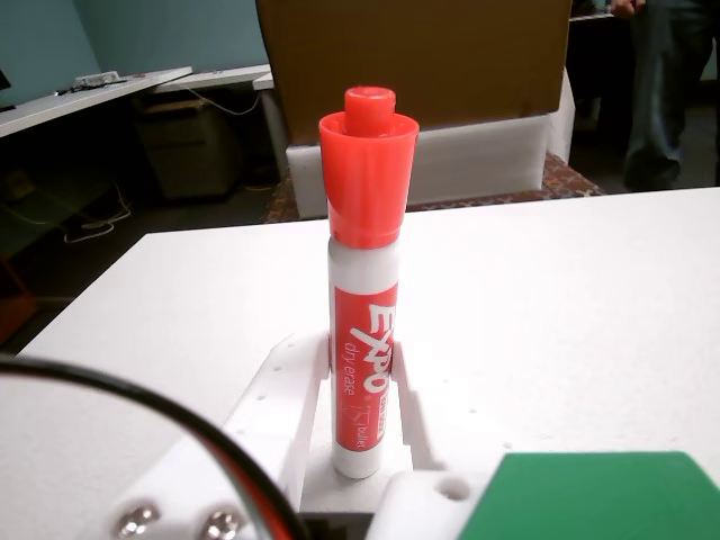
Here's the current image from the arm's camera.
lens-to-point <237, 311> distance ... 21.3 cm
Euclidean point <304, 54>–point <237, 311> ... 44.4 cm
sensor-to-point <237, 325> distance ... 20.4 cm
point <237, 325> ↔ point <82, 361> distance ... 7.6 cm
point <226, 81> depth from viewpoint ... 217.1 cm
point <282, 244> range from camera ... 26.7 cm
